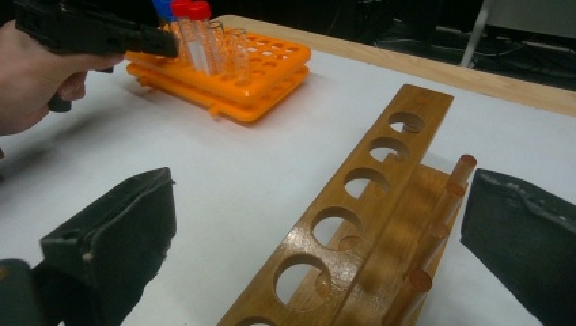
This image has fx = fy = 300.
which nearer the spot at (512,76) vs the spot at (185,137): the spot at (185,137)
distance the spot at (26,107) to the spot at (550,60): 2.141 meters
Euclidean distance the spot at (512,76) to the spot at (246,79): 1.702 meters
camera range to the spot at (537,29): 1.300 meters
